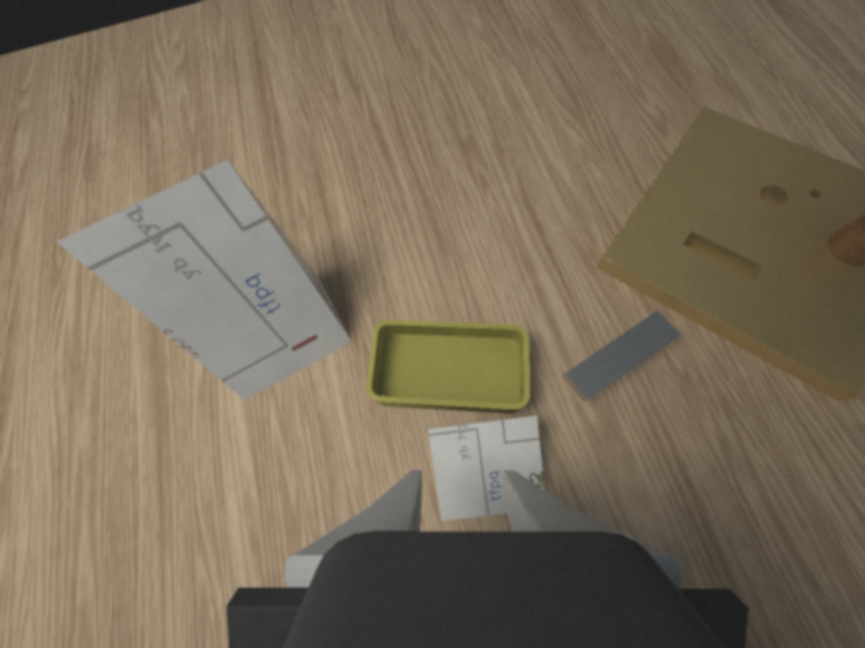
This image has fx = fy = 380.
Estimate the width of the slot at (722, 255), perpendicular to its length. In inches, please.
0.5

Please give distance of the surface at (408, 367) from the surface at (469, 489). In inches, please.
3.0

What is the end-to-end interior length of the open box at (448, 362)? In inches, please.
3.3

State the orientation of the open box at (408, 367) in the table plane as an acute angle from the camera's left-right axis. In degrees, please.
4

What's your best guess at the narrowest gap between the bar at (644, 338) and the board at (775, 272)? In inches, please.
0.4

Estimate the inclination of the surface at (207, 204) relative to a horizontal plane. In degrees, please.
63

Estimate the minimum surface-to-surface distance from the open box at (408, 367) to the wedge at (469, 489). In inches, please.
0.2

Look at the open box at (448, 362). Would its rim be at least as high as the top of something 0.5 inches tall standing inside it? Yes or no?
Yes

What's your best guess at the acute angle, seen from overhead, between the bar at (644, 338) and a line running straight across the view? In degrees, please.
33

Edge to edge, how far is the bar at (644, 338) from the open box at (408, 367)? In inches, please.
0.9

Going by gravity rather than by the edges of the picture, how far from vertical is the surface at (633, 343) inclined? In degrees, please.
90

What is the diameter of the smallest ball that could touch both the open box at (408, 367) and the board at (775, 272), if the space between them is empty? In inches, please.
2.8

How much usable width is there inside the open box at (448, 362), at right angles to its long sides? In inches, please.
1.7

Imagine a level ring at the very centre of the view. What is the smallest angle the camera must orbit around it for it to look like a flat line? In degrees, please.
70

